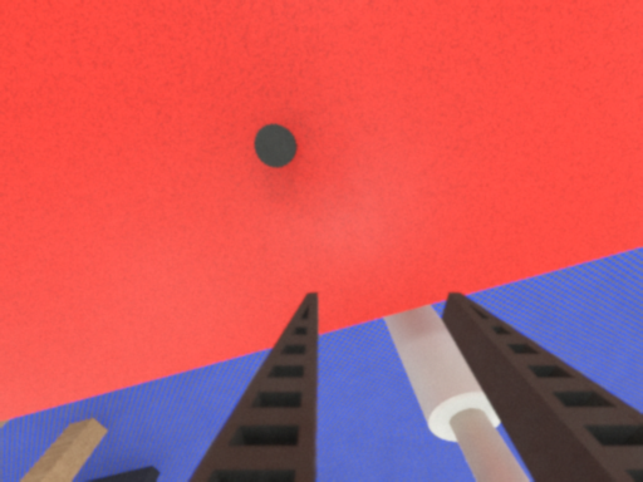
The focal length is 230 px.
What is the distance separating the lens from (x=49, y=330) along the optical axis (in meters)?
0.226

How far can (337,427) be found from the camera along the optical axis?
1.474 m

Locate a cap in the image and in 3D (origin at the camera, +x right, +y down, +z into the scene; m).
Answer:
(275, 146), at (-0.030, -0.062, 0.151)

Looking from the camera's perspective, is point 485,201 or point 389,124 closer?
point 389,124

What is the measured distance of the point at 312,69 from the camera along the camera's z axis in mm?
153

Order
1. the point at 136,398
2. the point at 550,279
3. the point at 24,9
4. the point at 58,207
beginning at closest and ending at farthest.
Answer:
1. the point at 24,9
2. the point at 58,207
3. the point at 550,279
4. the point at 136,398

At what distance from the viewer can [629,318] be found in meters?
1.205

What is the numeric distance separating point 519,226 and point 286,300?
8.63 inches

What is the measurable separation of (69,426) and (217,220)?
2120mm

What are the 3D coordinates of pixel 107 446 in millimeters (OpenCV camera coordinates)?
(-1365, 1309, 1465)

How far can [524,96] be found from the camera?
0.163 m

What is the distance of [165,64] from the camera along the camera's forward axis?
0.149m

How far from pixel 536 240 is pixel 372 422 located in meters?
1.717

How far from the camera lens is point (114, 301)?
21.6 centimetres

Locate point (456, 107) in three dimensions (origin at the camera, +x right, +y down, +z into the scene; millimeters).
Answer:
(96, -95, 164)

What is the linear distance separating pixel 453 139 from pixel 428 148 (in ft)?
0.062

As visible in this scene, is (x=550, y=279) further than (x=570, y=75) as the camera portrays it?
Yes

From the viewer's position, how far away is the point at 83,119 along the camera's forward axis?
0.159m
